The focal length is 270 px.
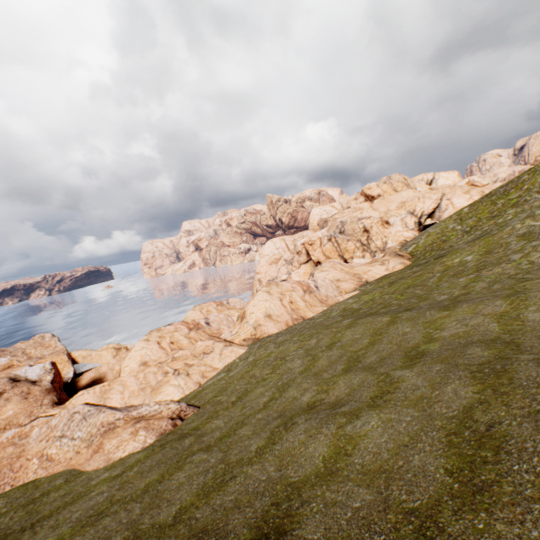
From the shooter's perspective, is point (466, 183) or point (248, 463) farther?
point (466, 183)

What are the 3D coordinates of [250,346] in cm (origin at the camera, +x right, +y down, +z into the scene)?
(-203, 799, 2821)

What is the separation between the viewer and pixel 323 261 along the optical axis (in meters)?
74.6

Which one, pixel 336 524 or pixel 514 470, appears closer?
pixel 514 470

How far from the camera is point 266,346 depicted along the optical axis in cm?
2513

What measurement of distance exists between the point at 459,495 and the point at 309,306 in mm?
31514

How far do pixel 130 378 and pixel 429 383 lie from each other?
2443 cm

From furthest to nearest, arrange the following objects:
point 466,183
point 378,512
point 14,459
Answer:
point 466,183 → point 14,459 → point 378,512

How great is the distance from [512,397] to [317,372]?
949 centimetres

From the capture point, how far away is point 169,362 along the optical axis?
25845mm

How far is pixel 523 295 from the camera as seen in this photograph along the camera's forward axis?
13886 millimetres

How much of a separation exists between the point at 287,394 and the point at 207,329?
2577 centimetres

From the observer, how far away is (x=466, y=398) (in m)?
7.17

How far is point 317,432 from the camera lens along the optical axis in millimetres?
8861

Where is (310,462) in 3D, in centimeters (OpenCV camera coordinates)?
(115, 541, 763)

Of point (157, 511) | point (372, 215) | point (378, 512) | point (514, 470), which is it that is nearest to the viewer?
point (514, 470)

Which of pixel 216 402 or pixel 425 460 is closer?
pixel 425 460

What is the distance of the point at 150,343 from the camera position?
3181 cm

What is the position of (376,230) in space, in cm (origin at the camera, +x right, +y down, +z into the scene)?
(2716, -988, 6964)

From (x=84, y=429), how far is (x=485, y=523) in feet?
65.3

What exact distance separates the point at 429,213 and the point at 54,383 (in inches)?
3121

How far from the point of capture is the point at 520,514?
12.4ft

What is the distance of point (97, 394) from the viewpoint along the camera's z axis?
23532 mm
